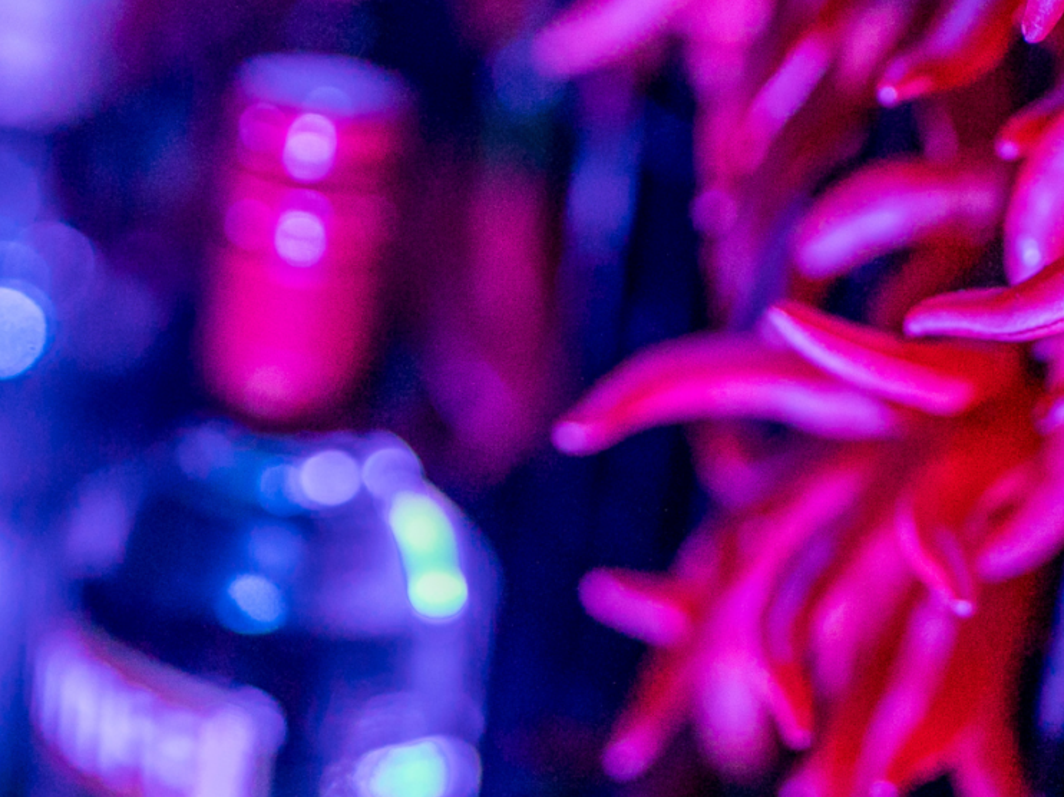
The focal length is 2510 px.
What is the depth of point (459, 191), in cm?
59.3
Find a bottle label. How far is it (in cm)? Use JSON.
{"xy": [157, 744], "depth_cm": 51.5}
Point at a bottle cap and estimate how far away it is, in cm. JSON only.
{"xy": [303, 235], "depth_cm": 48.7}
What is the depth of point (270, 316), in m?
0.50
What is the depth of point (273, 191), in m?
0.48
